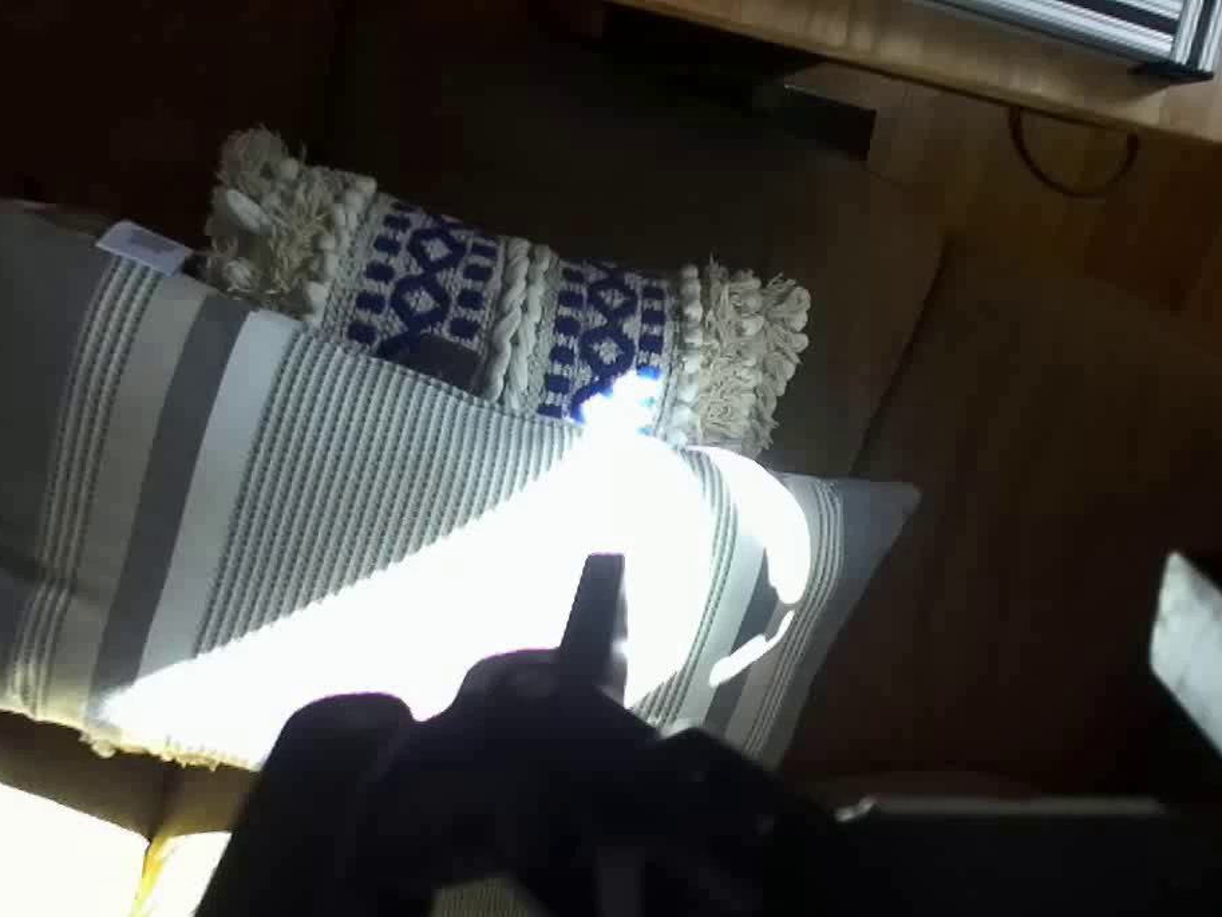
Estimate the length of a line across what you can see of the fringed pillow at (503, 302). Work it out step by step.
Physical size ≈ 44.3 cm
Edge pixels: (208, 219), (787, 383)
Size in pixels = √((787 - 208)² + (383 - 219)²) = 602 px
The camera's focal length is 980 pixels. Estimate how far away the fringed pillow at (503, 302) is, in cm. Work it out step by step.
Depth = focal length · physical size / size in pixels = 980 · 44.3 / 602 = 72.1 cm
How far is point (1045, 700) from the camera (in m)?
1.115
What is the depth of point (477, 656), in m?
0.622
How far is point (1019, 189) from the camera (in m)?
1.430
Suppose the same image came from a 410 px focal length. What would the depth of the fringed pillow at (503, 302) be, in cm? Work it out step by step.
Depth = focal length · physical size / size in pixels = 410 · 44.3 / 602 = 30.2 cm
